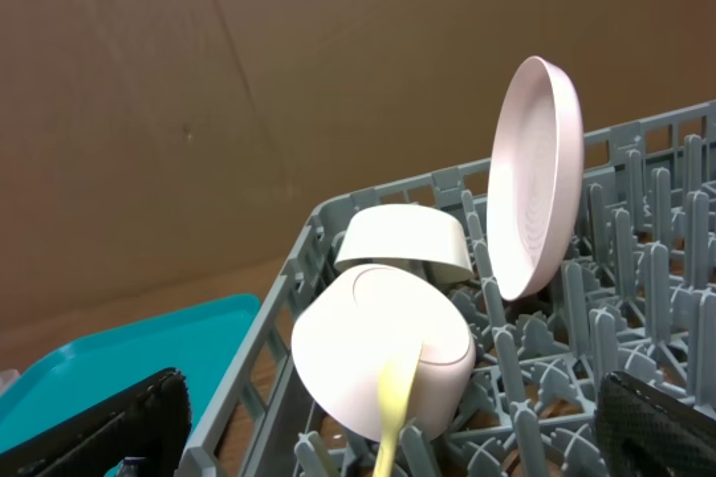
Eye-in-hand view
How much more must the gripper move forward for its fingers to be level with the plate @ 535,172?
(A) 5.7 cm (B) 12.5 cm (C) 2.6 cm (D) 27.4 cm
(D) 27.4 cm
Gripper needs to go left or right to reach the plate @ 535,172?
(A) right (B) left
(A) right
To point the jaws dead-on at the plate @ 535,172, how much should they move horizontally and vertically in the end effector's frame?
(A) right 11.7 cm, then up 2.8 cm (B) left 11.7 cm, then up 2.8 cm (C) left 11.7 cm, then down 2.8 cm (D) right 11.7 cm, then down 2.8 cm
(D) right 11.7 cm, then down 2.8 cm
